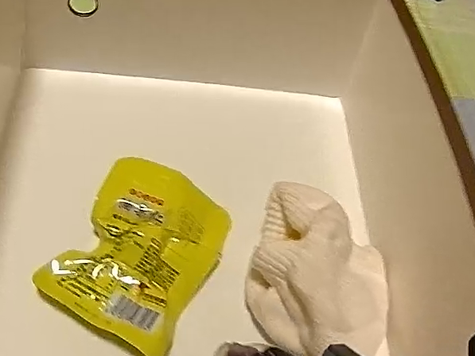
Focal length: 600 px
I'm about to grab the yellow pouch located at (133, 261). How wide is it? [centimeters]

7.0

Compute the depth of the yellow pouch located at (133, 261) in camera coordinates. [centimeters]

31.6

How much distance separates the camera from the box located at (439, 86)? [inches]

11.1

